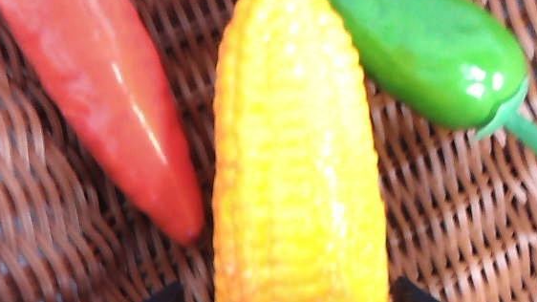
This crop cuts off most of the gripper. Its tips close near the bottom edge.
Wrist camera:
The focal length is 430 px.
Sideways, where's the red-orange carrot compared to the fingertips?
53 millimeters left
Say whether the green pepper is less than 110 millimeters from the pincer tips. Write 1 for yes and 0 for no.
1
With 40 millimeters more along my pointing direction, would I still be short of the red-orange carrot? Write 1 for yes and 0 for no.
0
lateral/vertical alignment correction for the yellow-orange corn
2 millimeters right, 22 millimeters up
